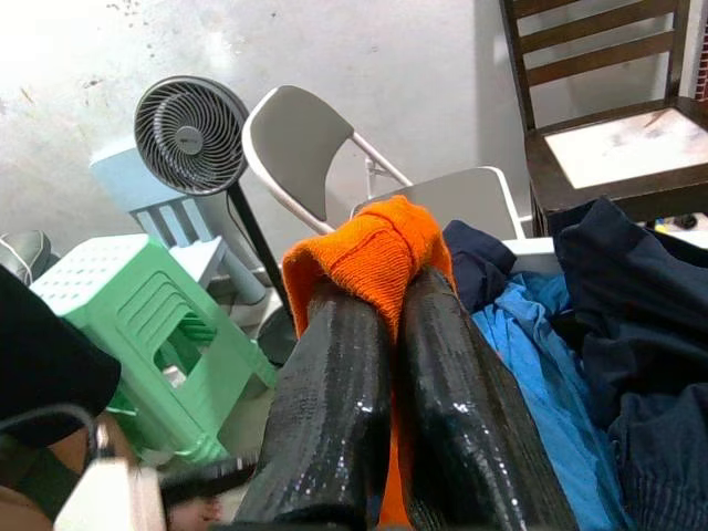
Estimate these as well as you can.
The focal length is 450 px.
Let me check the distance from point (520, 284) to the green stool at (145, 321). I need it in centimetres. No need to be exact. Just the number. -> 82
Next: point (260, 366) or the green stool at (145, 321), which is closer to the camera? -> green stool at (145, 321)
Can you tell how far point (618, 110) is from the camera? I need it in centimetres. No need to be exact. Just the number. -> 106
